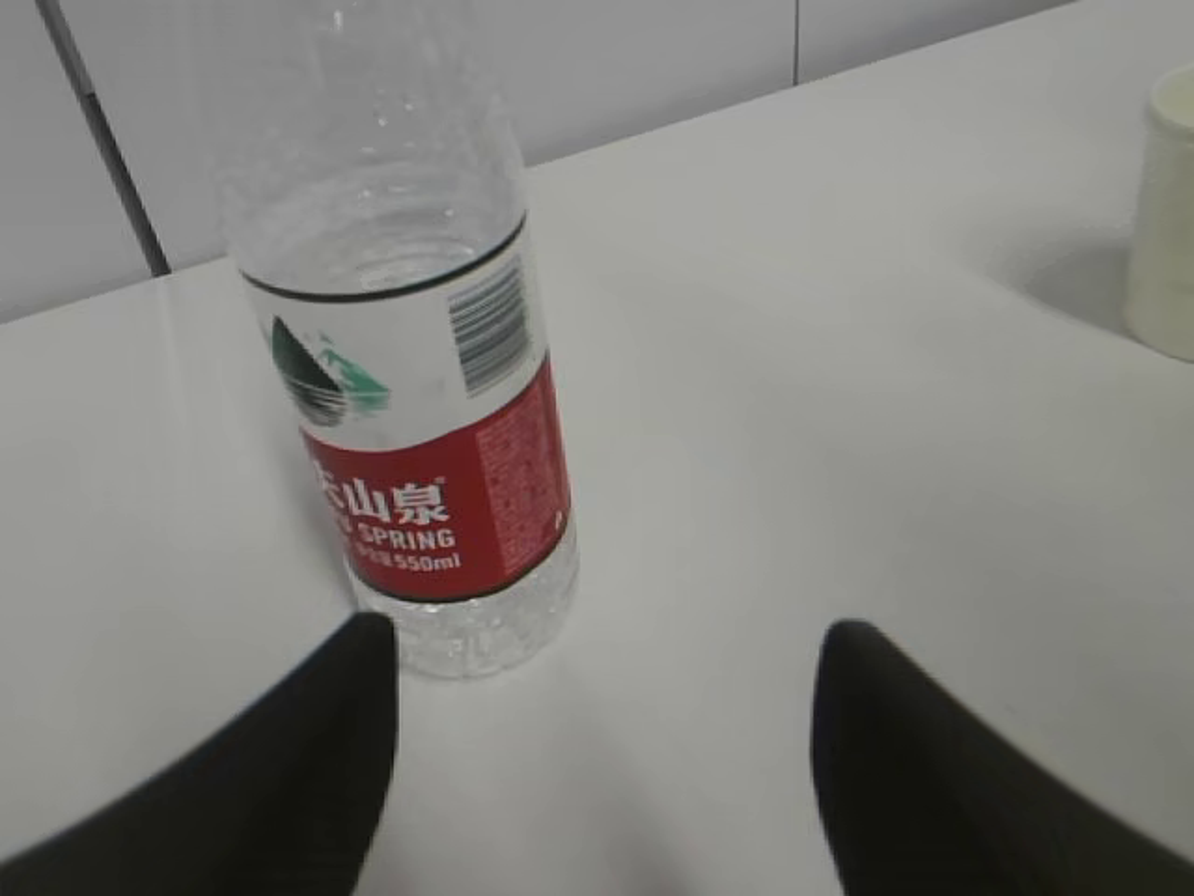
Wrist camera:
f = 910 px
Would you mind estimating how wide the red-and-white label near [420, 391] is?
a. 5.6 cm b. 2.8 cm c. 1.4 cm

a.

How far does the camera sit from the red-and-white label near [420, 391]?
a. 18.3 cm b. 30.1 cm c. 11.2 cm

a.

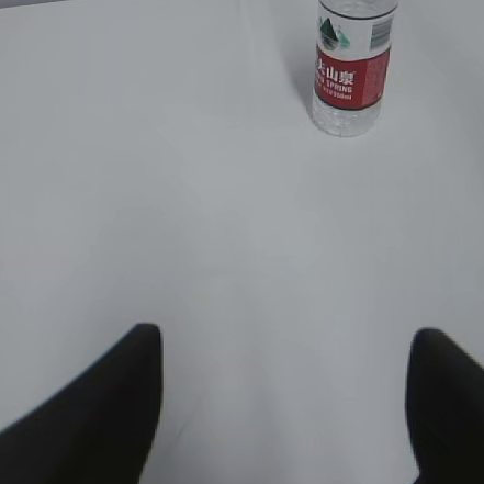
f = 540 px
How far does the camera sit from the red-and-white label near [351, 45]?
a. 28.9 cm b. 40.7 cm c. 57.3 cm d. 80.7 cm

b.

